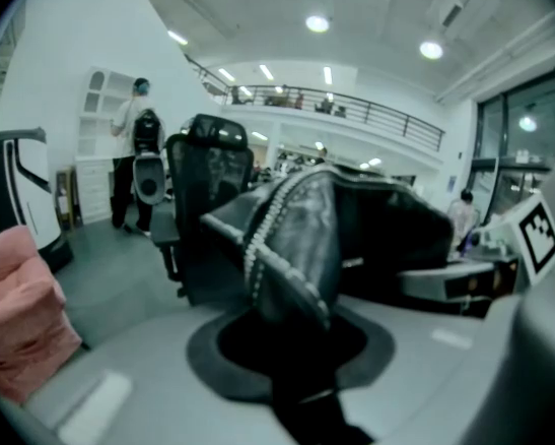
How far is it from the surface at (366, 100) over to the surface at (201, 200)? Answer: approximately 520.8 cm
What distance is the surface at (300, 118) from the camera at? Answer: approximately 382.6 cm
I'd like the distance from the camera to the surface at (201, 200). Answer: approximately 78.0 cm
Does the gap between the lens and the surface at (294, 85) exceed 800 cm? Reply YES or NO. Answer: NO
